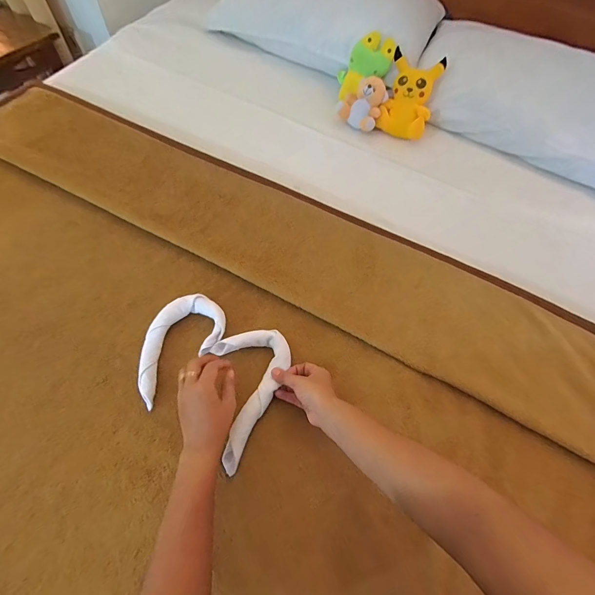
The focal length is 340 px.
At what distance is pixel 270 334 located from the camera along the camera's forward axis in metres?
0.59

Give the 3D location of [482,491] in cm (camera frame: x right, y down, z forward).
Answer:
(17.5, 18.4, 31.8)

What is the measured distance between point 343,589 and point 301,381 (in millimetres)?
273

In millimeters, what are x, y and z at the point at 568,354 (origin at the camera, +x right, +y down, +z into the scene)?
(488, 103, 605)

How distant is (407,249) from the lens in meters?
0.70

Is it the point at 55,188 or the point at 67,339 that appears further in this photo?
the point at 55,188

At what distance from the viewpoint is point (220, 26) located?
1067 mm

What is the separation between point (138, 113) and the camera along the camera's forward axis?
37.87 inches

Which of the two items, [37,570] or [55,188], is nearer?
[37,570]

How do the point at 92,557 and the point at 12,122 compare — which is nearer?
the point at 92,557

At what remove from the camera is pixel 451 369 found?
590 millimetres

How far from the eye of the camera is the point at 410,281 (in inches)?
26.25

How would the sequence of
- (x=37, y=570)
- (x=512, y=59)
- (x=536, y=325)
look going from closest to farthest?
(x=37, y=570)
(x=536, y=325)
(x=512, y=59)

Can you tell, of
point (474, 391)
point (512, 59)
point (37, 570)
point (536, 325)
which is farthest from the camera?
point (512, 59)

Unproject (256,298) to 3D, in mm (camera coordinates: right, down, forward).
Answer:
(-79, 1, 642)

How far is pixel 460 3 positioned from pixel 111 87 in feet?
3.79

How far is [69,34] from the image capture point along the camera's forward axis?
1.25 m

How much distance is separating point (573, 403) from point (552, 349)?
0.310 ft

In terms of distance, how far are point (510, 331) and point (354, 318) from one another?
0.29 meters

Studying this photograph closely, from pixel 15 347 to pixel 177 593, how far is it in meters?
0.45

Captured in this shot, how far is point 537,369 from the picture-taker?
599 mm

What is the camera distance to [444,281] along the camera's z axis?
0.67 m

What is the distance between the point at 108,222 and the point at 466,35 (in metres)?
1.02
